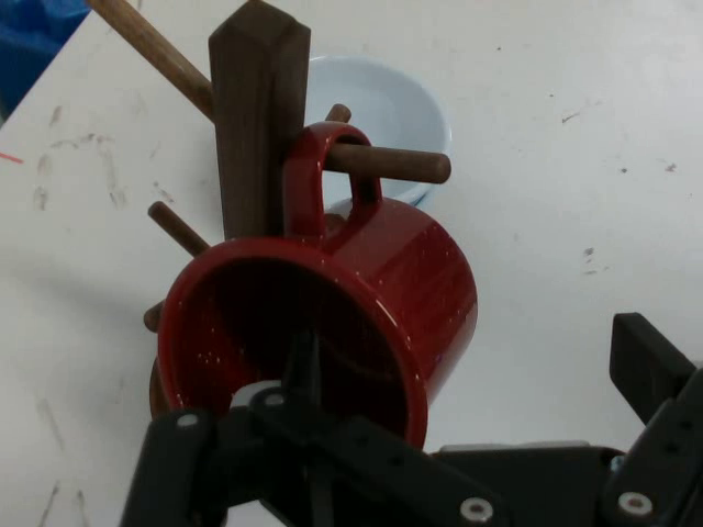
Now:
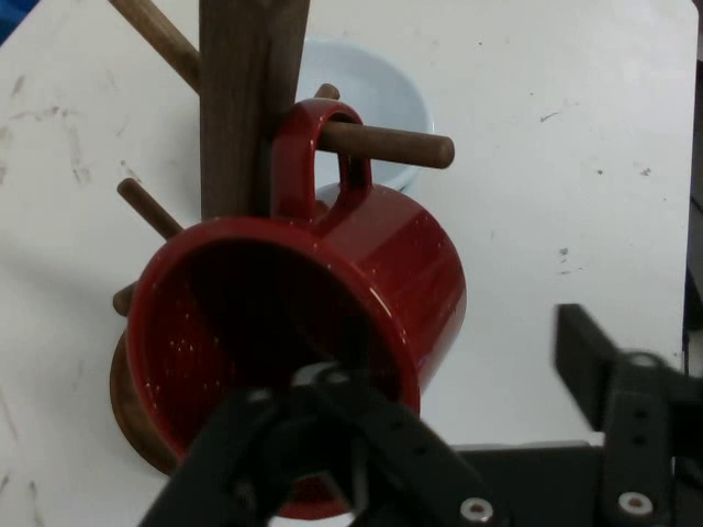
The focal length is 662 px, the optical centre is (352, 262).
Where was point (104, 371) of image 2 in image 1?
[144, 384]
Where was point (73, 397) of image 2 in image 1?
[115, 410]
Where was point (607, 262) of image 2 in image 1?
[634, 261]
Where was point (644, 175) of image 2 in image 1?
[669, 171]
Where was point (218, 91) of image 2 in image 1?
[230, 122]
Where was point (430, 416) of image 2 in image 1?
[459, 419]
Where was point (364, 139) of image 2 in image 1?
[367, 160]
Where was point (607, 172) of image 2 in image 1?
[632, 171]
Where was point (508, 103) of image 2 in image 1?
[528, 107]
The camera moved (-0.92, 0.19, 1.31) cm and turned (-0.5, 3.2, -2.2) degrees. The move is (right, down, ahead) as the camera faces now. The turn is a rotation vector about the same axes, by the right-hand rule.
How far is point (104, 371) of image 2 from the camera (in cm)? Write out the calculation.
Same point in image 1: (144, 384)
Lens distortion: small
With the camera's turn undone = (144, 384) rotated by (0.5, -3.2, 2.2) degrees = (98, 371)
Disparity in x = 98 - 104 = -6 px, too small to triangulate
Depth ~ 43.5 cm
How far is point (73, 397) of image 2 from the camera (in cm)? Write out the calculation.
Same point in image 1: (115, 410)
Lens distortion: small
With the camera's turn undone = (115, 410) rotated by (0.5, -3.2, 2.2) degrees = (67, 397)
Disparity in x = 67 - 73 = -6 px, too small to triangulate
Depth ~ 42.3 cm
